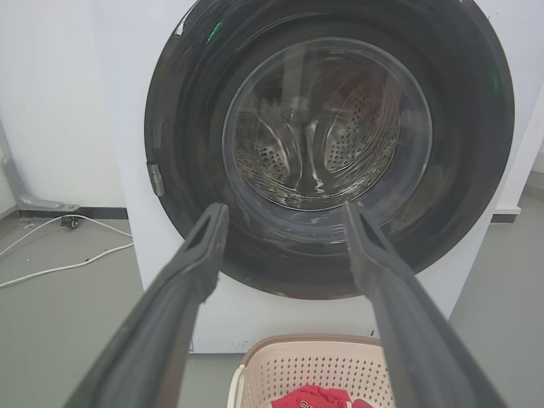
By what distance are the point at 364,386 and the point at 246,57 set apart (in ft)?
1.989

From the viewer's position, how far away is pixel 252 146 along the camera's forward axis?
46.8 centimetres

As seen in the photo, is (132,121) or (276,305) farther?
(276,305)

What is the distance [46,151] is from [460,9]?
1.246 meters

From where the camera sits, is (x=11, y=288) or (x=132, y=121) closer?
(x=132, y=121)

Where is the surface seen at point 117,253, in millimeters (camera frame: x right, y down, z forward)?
(-508, 161, 999)

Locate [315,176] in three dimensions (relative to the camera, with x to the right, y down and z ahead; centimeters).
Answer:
(7.4, -4.8, 50.1)

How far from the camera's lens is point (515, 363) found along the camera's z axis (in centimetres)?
64.3

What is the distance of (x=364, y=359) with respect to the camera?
546mm

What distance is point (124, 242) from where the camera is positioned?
41.05 inches

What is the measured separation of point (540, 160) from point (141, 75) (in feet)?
6.739

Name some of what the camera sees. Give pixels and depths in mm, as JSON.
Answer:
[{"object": "door", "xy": [466, 135], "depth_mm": 377}]

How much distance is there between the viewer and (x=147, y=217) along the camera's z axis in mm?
481

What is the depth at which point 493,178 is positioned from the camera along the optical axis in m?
0.391

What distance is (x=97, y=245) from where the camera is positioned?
1032 mm

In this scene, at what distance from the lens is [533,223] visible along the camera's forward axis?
1.180 meters

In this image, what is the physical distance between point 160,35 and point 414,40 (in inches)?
12.24

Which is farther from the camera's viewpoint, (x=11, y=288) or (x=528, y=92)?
(x=11, y=288)
